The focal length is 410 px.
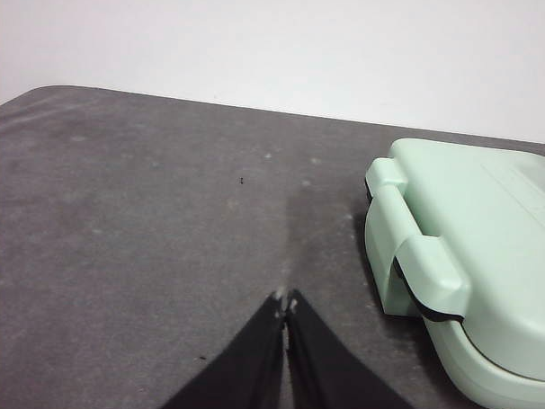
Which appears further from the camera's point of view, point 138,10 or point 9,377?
point 138,10

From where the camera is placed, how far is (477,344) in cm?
20.8

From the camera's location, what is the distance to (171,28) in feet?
2.09

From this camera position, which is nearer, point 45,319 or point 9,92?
point 45,319

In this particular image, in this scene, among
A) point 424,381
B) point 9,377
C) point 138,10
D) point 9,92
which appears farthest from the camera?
point 9,92

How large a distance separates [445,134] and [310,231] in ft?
1.42

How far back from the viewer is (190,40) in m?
0.65

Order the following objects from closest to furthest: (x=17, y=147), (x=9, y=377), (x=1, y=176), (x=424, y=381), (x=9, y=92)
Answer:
1. (x=9, y=377)
2. (x=424, y=381)
3. (x=1, y=176)
4. (x=17, y=147)
5. (x=9, y=92)

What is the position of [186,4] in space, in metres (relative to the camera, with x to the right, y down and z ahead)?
(-0.128, -0.300, 0.622)

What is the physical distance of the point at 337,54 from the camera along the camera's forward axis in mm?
661

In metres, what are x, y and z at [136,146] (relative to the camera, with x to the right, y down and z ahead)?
(-0.169, -0.073, 0.514)

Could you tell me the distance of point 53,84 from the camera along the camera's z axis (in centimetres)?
67.8

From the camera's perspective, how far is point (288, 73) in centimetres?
67.6

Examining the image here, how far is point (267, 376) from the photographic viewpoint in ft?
0.28

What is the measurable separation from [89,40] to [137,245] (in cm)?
45.0

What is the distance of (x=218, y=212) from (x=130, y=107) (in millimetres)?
330

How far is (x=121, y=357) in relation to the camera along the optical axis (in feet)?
0.82

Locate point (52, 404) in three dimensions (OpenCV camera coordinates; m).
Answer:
(-0.116, 0.106, 0.219)

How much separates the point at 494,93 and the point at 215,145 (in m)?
0.49

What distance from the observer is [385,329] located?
0.29 metres

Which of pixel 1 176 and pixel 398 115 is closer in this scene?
pixel 1 176

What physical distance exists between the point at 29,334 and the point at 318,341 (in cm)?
23.7

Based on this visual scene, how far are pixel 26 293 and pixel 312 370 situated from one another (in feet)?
0.90
